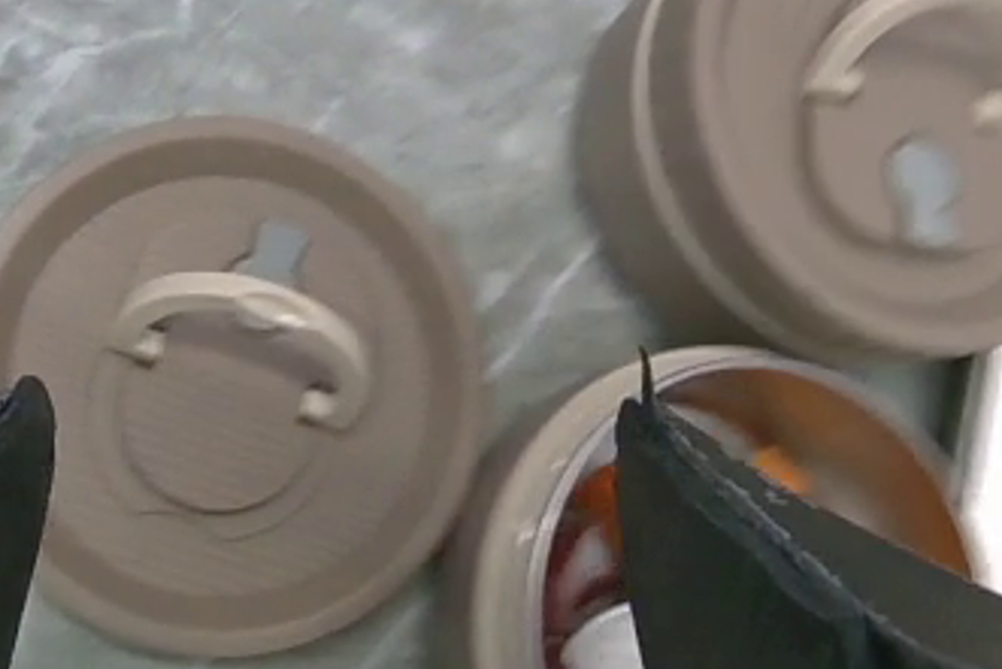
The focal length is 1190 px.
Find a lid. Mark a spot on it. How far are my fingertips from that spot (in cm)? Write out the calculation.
Where the fingertips would meet: at (330, 421), depth ≈ 14.9 cm
Lid: at (243, 319), depth ≈ 23.3 cm
Forward = object depth − fingertip depth = 23.3 − 14.9 = 8.4 cm
Right of the fingertips ≈ -2.0 cm
Down from the fingertips ≈ -1.0 cm
Straight-line distance = √(forward² + right² + down²) = √(8.4² + (-2.0)² + (-1.0)²) = 8.7 cm
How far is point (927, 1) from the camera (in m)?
0.242
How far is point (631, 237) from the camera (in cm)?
27.5
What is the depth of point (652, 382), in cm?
24.0
